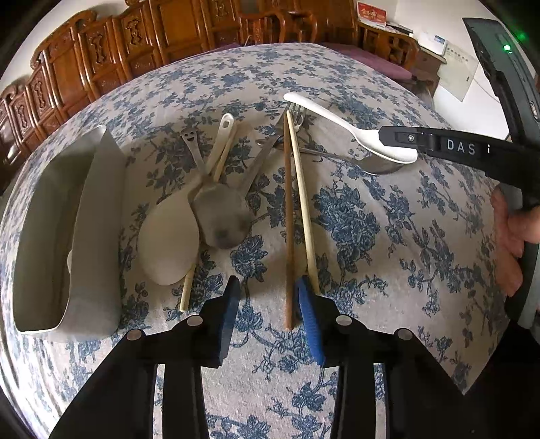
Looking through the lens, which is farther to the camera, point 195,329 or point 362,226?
point 362,226

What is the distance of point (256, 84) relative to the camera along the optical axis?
0.269 m

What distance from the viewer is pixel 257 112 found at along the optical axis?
0.224 m

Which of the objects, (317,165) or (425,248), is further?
(317,165)

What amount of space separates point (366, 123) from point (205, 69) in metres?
0.355

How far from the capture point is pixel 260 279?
132mm

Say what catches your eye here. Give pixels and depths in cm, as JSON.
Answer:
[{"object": "white rice paddle", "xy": [167, 243], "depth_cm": 13.2}, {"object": "white plastic spoon", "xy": [354, 130], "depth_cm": 17.1}, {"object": "grey metal spoon", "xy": [221, 218], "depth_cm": 15.3}, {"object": "grey utensil tray", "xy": [98, 216], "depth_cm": 11.9}, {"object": "dark brown chopstick", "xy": [289, 236], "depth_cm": 14.4}, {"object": "worktop", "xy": [388, 236], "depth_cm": 14.5}]

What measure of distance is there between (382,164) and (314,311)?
17.0 centimetres

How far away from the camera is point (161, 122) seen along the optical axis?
0.747ft

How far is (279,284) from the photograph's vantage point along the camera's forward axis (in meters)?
0.130

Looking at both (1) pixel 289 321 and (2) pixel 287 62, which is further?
(2) pixel 287 62

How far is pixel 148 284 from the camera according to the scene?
0.129 meters

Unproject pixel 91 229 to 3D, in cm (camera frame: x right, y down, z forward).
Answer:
(-12.7, -0.1, 10.7)

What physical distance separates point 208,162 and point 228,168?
0.022 meters

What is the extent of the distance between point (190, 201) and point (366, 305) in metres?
0.144

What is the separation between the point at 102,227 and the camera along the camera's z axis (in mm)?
123

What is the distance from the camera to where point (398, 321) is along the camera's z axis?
114mm

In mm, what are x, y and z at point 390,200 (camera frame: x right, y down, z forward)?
(107, -26, 161)
